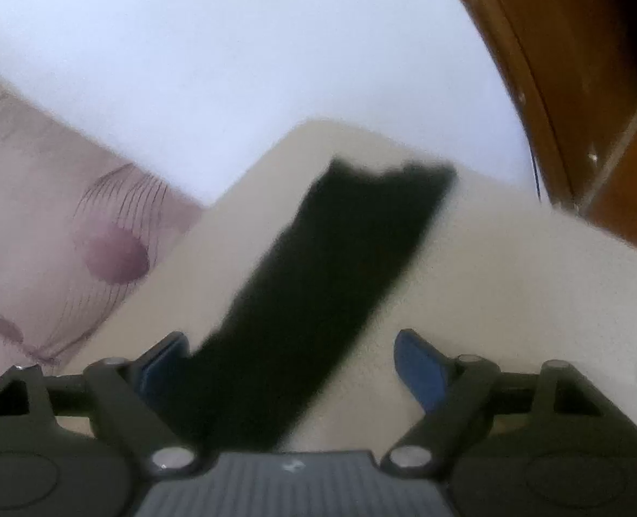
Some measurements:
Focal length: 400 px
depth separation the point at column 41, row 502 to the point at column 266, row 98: 33.5 centimeters
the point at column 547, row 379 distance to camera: 7.9 centimeters
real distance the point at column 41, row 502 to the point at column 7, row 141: 36.0 centimeters
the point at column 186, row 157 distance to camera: 36.5 centimeters
